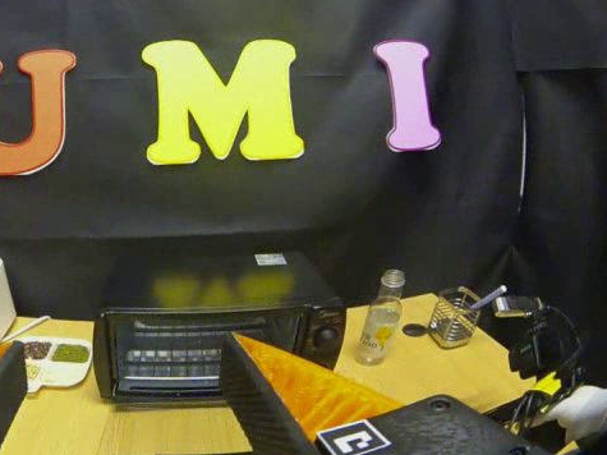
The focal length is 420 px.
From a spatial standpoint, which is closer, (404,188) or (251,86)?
(251,86)

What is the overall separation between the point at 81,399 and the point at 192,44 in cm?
78.2

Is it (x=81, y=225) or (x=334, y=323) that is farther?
(x=81, y=225)

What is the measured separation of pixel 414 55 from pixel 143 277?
0.845m

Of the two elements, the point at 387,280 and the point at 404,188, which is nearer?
the point at 387,280

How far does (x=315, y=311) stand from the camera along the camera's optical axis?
528mm

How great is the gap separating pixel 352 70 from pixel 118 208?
0.633 m

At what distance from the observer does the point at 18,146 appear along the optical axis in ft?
2.112

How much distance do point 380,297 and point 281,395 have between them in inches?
22.78

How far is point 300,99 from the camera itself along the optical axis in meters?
0.862

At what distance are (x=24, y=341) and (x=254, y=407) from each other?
65.4cm

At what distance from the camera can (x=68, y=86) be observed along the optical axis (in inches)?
26.13

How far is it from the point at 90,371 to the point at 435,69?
105.7 centimetres

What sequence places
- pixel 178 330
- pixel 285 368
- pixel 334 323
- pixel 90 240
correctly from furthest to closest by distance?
pixel 90 240, pixel 178 330, pixel 334 323, pixel 285 368

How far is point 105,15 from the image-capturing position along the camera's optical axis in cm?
65.6

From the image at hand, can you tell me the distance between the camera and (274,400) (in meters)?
0.111

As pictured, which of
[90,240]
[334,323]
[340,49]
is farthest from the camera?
[340,49]

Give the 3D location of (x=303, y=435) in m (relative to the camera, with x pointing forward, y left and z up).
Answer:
(0.093, -0.006, -0.059)

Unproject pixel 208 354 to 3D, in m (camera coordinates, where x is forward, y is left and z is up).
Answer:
(0.607, 0.131, -0.228)

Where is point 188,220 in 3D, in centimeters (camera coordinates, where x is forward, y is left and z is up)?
(81.5, 23.5, 1.6)

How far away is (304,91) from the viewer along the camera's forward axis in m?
0.861

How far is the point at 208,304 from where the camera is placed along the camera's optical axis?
502mm

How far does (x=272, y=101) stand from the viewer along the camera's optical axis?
84.0cm
